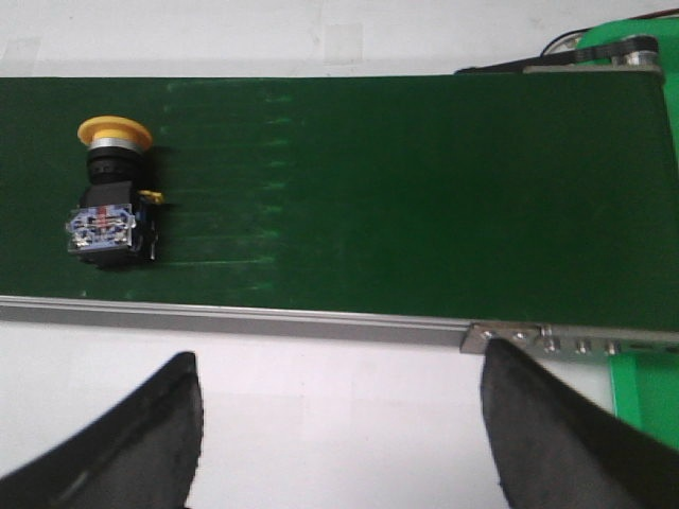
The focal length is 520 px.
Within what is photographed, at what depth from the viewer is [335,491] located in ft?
1.013

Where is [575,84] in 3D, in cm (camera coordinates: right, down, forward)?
(14.2, -9.4, 31.2)

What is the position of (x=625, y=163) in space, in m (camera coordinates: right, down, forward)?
(0.160, -0.043, 0.291)

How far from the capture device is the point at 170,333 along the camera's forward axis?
355 mm

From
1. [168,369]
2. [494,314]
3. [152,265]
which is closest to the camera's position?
[168,369]

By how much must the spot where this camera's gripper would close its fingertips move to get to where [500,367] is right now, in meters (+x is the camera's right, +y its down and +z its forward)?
(0.029, -0.008, -0.015)

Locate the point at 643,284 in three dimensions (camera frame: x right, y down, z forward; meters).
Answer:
(0.154, 0.021, 0.265)

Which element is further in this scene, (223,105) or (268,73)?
(268,73)

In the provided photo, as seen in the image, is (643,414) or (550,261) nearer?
(550,261)

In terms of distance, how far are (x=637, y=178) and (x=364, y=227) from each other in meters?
0.150

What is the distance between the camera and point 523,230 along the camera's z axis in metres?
0.282

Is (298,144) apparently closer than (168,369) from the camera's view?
No

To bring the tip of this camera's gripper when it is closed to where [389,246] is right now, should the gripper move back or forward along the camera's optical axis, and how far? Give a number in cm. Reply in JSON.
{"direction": "forward", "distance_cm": 16.9}

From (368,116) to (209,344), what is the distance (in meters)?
0.181

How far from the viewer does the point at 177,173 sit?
0.317 metres

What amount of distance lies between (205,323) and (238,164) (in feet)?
0.373

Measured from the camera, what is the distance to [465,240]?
11.14 inches

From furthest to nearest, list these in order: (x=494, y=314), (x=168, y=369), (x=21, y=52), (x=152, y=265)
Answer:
(x=21, y=52) > (x=152, y=265) > (x=494, y=314) > (x=168, y=369)

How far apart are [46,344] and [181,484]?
0.312 m

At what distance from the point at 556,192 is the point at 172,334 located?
0.257 meters

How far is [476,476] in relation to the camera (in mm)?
305

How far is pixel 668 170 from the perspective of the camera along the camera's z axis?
0.943 feet

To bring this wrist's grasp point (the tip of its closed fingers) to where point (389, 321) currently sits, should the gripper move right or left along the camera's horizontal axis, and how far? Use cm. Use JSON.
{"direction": "right", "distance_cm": 2.6}

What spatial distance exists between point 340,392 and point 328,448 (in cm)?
3.3

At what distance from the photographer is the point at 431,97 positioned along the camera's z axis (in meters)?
0.319

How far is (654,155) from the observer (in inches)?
11.45

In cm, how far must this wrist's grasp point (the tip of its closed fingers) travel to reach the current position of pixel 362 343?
22.7
